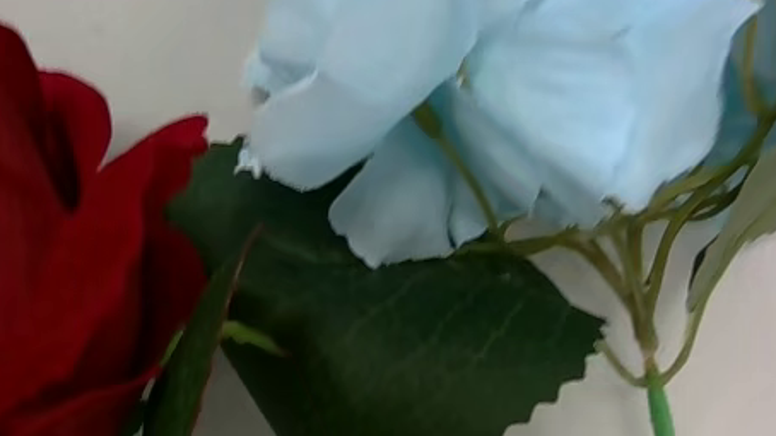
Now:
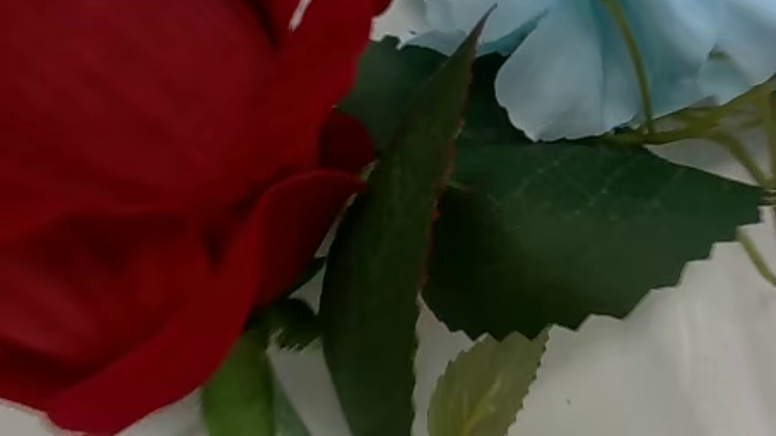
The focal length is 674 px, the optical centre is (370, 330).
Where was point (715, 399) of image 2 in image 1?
out of view
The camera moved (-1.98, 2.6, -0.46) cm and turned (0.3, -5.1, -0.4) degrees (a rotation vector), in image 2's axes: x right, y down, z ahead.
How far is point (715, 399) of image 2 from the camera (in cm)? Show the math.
Same point in image 1: out of view, so can't triangulate
Estimated depth ≈ 18.2 cm
